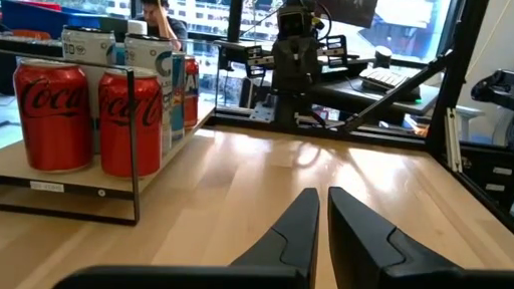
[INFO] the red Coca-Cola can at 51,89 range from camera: 329 millimetres
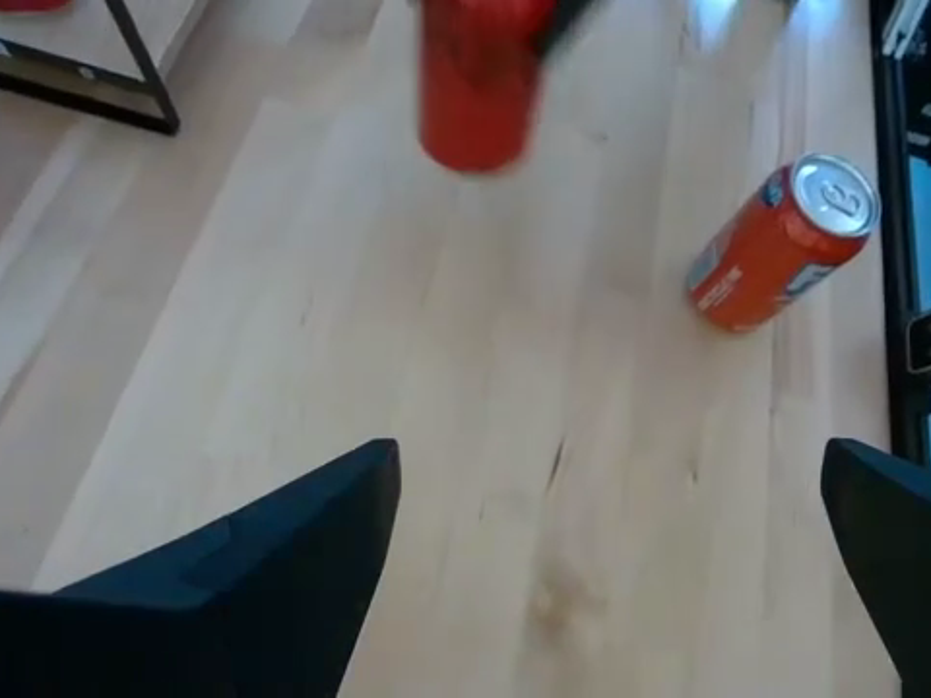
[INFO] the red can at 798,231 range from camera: 334 millimetres
